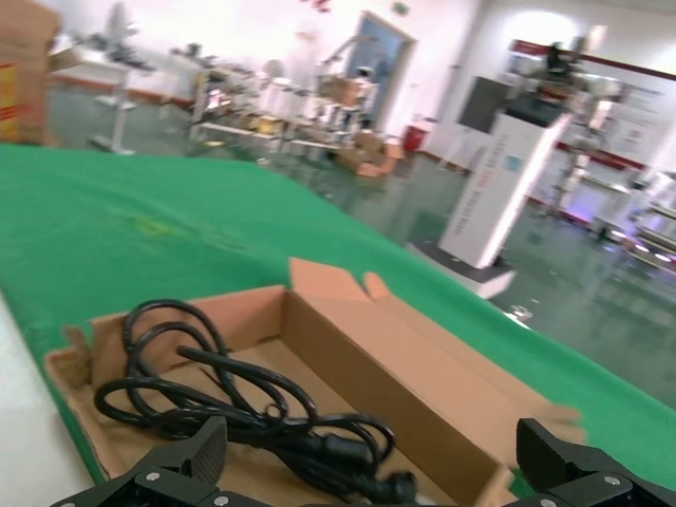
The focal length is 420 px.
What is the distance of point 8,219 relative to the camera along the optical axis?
0.443 meters

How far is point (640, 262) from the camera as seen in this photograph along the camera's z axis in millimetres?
4867

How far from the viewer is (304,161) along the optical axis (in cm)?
446.9

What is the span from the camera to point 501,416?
0.381 metres

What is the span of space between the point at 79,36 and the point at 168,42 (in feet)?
2.617

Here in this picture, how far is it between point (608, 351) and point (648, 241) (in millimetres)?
3118

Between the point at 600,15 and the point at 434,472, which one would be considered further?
the point at 600,15

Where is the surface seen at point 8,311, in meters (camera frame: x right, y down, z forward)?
(-0.271, 0.045, 0.334)

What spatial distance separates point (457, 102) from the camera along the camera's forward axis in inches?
243.13

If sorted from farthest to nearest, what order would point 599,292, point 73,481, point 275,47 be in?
point 275,47, point 599,292, point 73,481

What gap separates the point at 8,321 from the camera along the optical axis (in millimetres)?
324

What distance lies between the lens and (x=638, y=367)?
2.431 metres

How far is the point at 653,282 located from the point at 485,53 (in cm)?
379.4

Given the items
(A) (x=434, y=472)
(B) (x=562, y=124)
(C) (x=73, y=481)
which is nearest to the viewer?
(C) (x=73, y=481)

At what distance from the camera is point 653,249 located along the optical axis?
188.04 inches

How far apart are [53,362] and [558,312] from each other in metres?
3.087

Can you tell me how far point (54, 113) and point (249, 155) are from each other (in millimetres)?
1736

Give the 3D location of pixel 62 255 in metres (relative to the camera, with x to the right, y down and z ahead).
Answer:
(-0.281, -0.001, 0.415)

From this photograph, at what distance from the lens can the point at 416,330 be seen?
0.514 meters

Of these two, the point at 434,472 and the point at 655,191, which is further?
the point at 655,191

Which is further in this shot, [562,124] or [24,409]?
[562,124]

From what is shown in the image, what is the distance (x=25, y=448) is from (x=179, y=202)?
43.2cm

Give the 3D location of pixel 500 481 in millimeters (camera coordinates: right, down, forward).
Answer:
(105, 147, 268)
